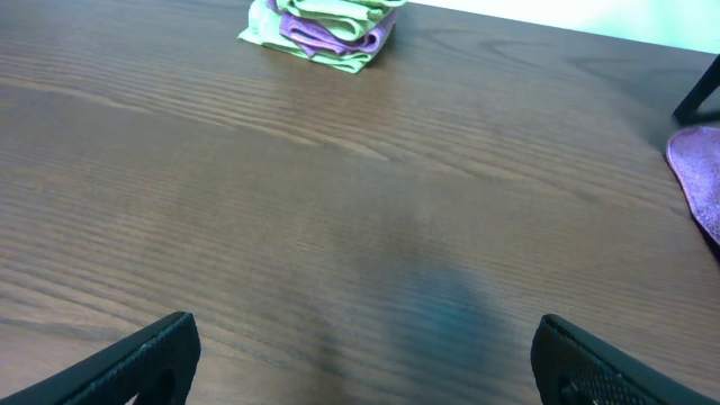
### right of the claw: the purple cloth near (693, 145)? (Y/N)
Y

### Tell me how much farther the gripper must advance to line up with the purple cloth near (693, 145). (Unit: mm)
276 mm

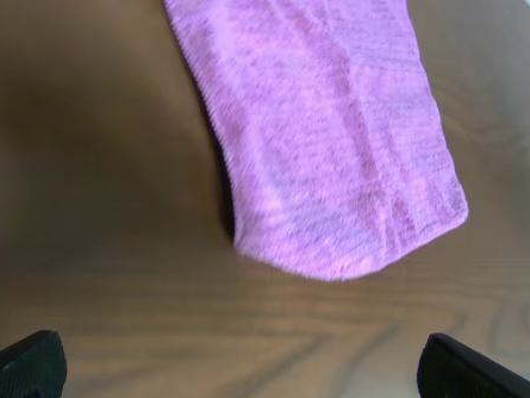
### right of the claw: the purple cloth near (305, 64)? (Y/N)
Y

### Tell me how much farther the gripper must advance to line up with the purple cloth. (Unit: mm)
222 mm

